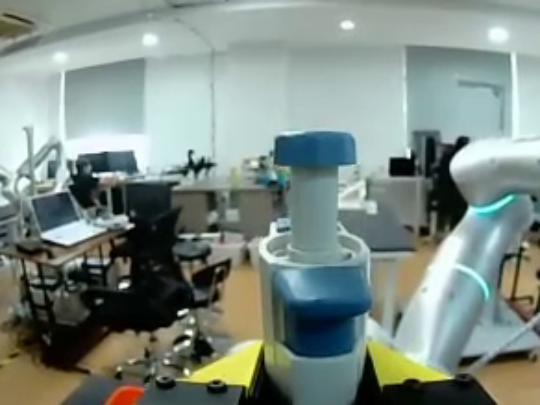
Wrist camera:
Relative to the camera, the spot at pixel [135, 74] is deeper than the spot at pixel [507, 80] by 2.5 ft.
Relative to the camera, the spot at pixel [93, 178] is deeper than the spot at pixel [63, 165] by 5.6 ft.
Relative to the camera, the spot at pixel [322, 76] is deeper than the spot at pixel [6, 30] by 5.8 ft.
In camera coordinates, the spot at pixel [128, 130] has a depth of 18.3 ft.
